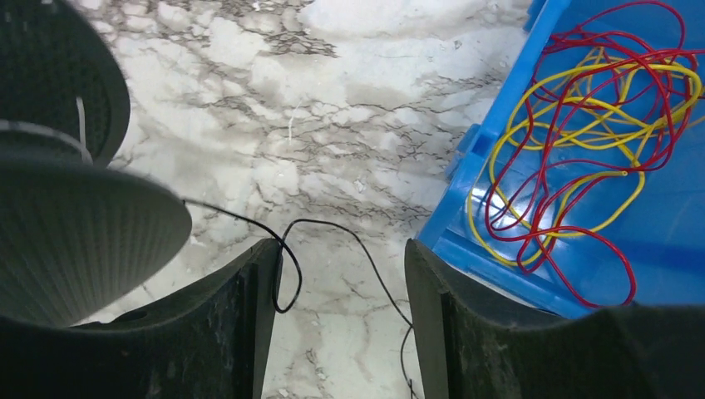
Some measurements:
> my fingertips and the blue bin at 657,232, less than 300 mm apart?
yes
